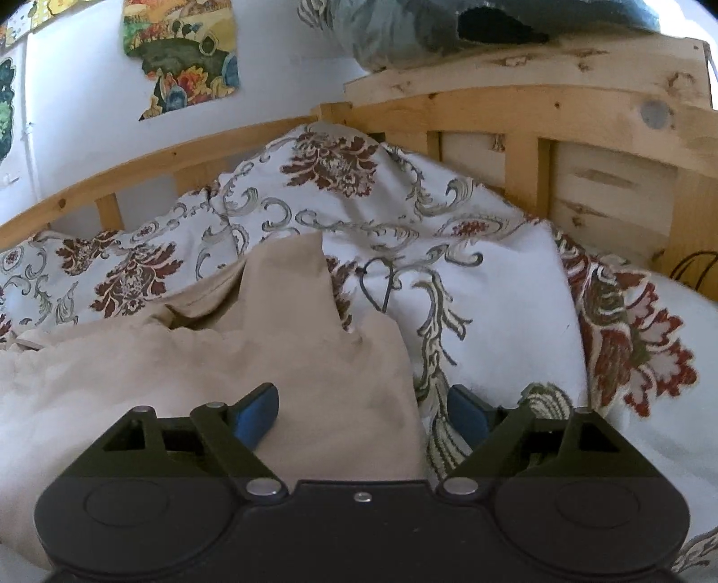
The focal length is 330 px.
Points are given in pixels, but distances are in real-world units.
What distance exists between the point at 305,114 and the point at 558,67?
60.8 centimetres

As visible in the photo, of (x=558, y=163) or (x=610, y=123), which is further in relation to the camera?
(x=558, y=163)

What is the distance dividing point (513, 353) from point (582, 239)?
22.8 cm

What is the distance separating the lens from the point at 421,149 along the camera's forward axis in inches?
17.43

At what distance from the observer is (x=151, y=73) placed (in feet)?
1.615

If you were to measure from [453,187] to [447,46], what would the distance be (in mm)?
183

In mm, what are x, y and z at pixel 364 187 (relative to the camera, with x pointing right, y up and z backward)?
(1, 173, -454)

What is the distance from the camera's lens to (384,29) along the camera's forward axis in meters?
0.333

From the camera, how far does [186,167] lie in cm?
57.9

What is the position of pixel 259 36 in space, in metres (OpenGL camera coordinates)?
(-0.239, 0.630, -0.554)

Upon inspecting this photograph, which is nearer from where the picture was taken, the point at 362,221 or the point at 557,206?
the point at 557,206

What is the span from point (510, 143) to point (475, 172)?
0.088 metres

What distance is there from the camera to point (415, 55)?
35.4 cm

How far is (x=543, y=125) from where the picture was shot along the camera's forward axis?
0.832 feet

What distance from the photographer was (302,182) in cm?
44.8

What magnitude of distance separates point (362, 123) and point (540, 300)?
0.558m

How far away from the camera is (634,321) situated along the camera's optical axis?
0.120 m

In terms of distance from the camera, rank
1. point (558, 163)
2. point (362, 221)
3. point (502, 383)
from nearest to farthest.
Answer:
point (502, 383), point (558, 163), point (362, 221)

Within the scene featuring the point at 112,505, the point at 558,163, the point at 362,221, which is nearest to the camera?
the point at 112,505

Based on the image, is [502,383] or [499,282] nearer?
[502,383]

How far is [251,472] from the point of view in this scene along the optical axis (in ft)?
0.198

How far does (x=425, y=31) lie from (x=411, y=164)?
196mm

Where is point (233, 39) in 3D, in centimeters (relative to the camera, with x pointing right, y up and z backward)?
(-29.6, 61.5, -53.3)
